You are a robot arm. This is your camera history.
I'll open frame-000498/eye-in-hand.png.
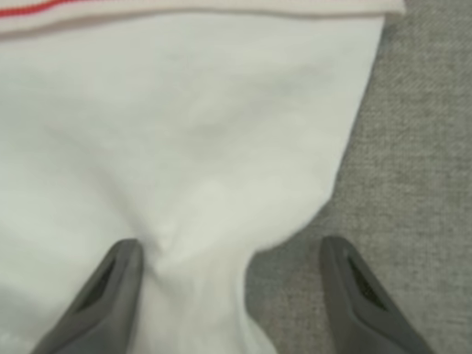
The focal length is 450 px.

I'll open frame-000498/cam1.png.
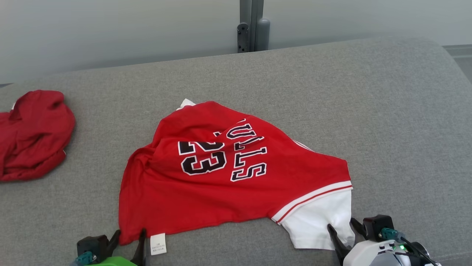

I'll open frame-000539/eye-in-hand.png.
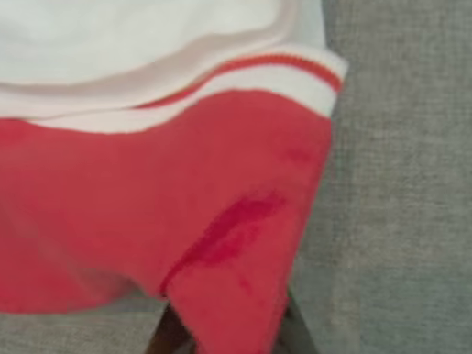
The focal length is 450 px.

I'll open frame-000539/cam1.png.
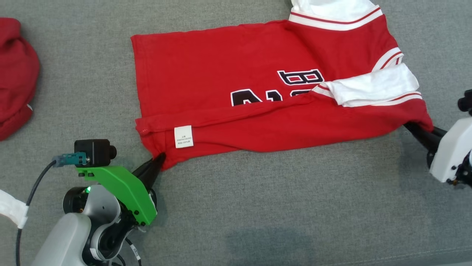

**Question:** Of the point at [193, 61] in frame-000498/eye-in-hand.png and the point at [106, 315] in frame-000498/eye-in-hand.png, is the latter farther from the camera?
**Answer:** Nope.

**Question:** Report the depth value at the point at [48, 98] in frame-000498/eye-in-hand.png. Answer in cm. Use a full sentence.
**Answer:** The depth of the point at [48, 98] in frame-000498/eye-in-hand.png is 10.1 centimeters.

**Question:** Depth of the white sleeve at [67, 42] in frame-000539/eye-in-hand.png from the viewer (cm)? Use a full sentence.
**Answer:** The picture puts the white sleeve at [67, 42] in frame-000539/eye-in-hand.png at a depth of 10.7 centimeters.

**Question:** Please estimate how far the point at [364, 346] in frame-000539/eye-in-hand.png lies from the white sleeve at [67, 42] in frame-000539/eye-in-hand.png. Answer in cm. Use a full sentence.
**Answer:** Measured in 3D, the distance from the point at [364, 346] in frame-000539/eye-in-hand.png to the white sleeve at [67, 42] in frame-000539/eye-in-hand.png is 10.3 centimeters.

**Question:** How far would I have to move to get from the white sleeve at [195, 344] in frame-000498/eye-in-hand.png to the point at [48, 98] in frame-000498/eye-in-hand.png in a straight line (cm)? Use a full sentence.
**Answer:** The vector from the white sleeve at [195, 344] in frame-000498/eye-in-hand.png to the point at [48, 98] in frame-000498/eye-in-hand.png has a length of 6.3 centimeters.

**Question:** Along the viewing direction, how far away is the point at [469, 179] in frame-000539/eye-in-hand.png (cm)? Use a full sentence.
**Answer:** The estimated depth of the point at [469, 179] in frame-000539/eye-in-hand.png from the camera is 11.5 centimeters.

